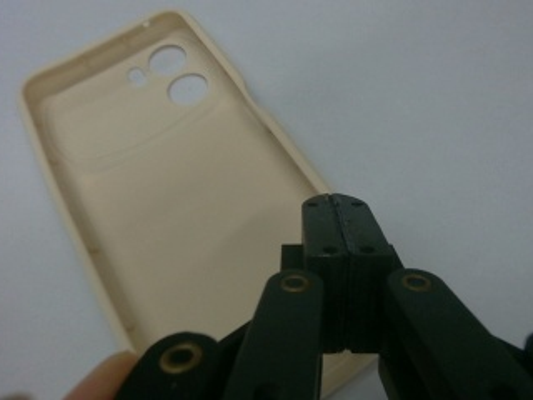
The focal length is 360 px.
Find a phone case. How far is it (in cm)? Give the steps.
Location: (182, 179)
Edges: (71, 234), (280, 130)
Size in the image = √((280 − 71)² + (234 − 130)²) = 233 px
True size ≈ 8.5 cm
Depth = focal length × true size / size in the image = 360 × 8.5 / 233 = 13.1 cm
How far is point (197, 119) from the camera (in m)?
0.15
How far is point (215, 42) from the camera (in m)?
0.17
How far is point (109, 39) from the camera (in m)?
0.16
